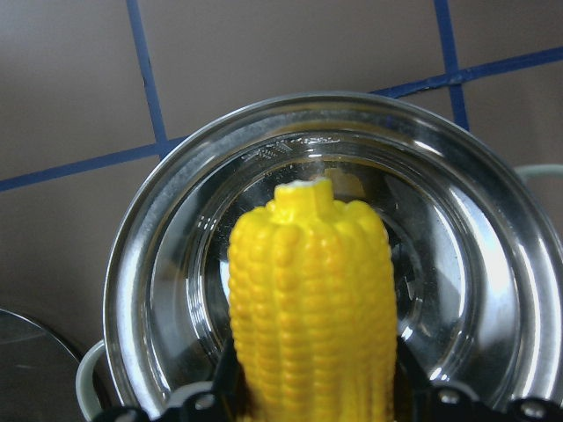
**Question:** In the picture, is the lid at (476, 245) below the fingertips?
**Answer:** no

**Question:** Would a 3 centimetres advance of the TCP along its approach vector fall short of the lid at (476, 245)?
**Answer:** yes

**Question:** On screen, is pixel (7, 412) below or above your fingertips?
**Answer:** below

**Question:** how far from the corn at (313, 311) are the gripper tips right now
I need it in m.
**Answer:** ~0.053 metres

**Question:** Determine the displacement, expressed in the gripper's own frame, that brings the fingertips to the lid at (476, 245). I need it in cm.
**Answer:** right by 9.6 centimetres; up by 3.1 centimetres; forward by 7.5 centimetres

